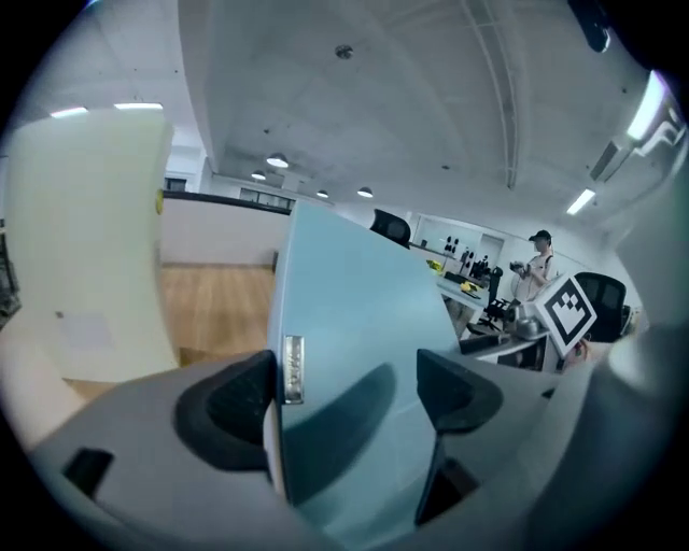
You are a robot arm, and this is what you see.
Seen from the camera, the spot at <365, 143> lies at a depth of 336 cm.
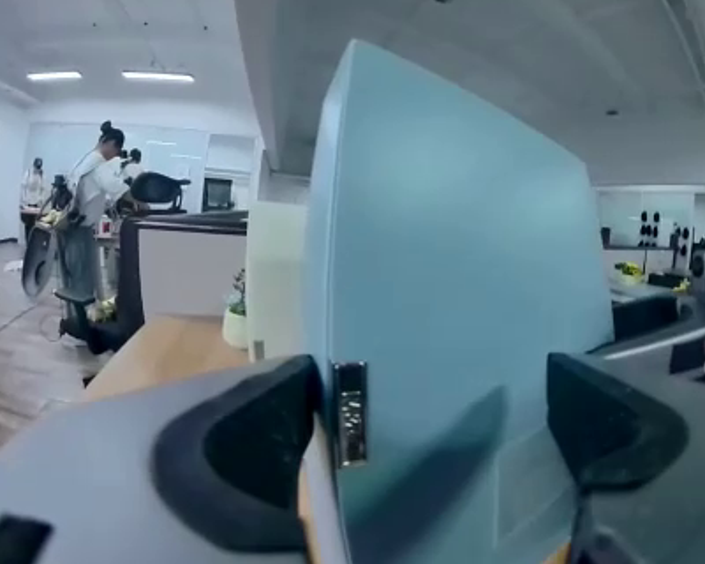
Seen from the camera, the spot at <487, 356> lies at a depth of 10 cm.
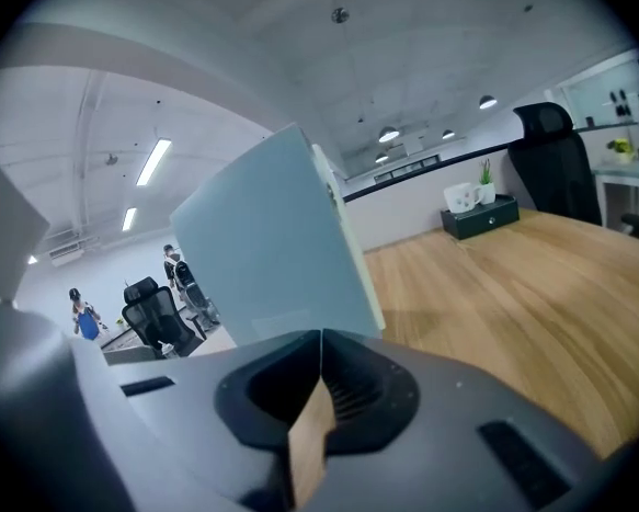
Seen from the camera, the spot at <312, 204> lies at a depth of 16 cm.
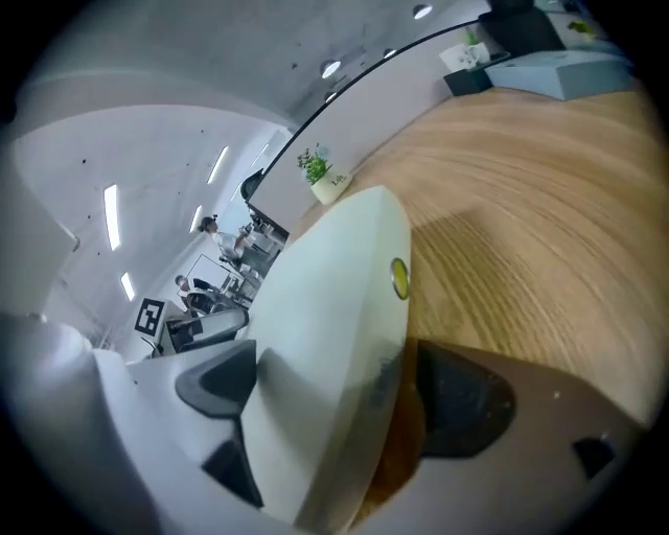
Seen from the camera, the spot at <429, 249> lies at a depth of 13 cm.
